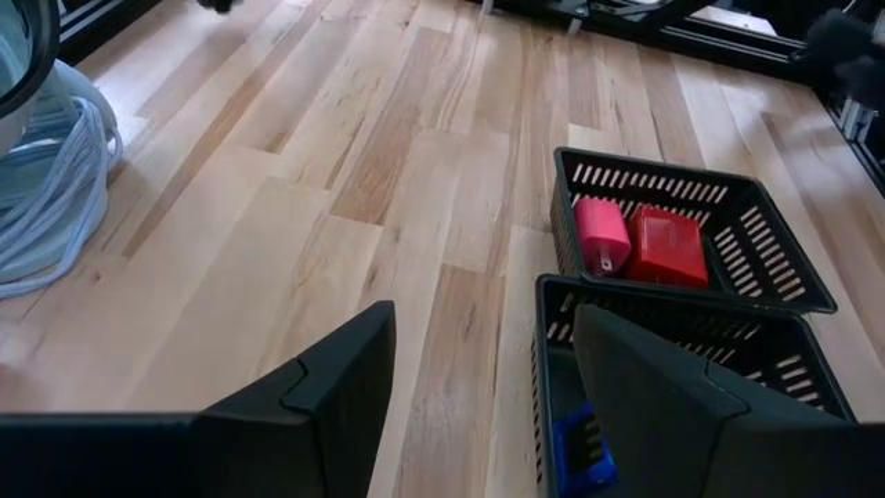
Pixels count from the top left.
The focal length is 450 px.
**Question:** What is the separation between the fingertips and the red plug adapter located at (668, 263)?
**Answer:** 23.0 centimetres

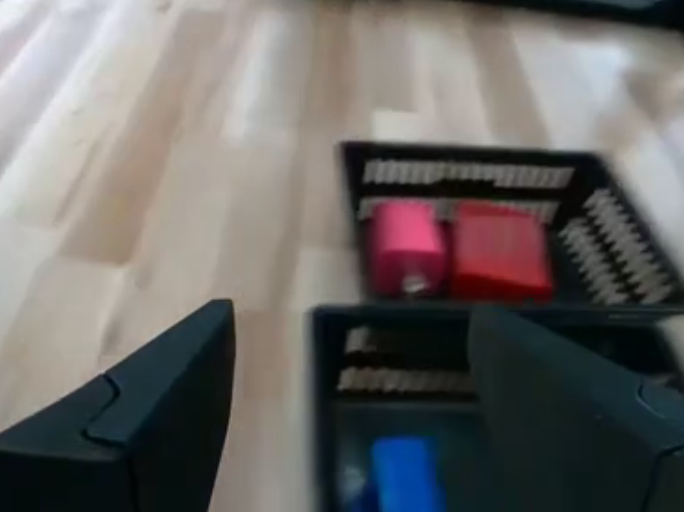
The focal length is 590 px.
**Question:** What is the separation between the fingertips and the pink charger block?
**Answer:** 19.4 centimetres

